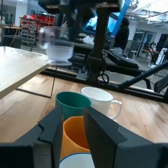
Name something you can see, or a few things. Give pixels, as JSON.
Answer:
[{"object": "clear glass", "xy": [58, 44]}]

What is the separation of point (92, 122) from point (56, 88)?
0.560 m

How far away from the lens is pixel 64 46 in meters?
0.343

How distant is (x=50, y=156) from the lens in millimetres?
47

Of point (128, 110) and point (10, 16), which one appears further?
point (10, 16)

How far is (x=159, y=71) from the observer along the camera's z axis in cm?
76.0

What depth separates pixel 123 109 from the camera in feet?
1.958

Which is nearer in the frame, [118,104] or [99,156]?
[99,156]

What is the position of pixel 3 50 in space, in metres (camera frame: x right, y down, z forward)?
(-0.247, -0.104, 0.430)

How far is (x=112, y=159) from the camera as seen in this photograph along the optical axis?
6.2 cm

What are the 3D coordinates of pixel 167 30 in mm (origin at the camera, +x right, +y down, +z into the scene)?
(1959, -1276, 3954)

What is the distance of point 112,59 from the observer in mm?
1257

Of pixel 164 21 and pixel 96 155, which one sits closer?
pixel 96 155

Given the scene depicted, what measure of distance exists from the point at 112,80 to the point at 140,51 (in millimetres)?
3492

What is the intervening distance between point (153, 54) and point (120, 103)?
3918 mm

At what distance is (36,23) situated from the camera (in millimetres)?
3395

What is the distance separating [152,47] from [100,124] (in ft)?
14.458

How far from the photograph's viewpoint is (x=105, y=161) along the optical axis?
69 mm
